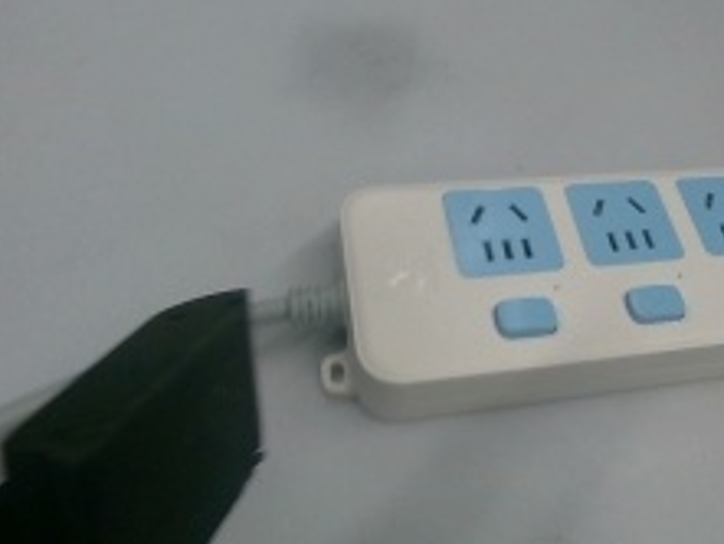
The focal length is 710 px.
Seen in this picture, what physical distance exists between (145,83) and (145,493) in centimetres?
25.8

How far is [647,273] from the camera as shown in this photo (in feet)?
0.706

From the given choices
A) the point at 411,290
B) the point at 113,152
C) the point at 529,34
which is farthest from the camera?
the point at 529,34

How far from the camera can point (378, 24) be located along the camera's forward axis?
329 mm

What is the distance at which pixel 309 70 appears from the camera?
0.310 m

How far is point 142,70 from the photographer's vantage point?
1.009ft

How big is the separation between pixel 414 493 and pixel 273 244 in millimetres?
101

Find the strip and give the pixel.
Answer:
(591,290)

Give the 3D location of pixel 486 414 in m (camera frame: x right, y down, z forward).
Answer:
(0.039, 0.045, 0.220)

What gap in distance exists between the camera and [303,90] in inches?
11.93

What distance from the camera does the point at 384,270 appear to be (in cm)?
21.6

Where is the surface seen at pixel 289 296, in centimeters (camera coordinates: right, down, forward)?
(-2.0, 0.7, 22.0)

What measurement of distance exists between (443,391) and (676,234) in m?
0.095

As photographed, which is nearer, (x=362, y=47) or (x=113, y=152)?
(x=113, y=152)

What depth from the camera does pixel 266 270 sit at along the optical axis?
252 mm

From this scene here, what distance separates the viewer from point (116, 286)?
248 mm

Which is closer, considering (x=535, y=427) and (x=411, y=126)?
(x=535, y=427)

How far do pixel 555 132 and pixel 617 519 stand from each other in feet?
0.528
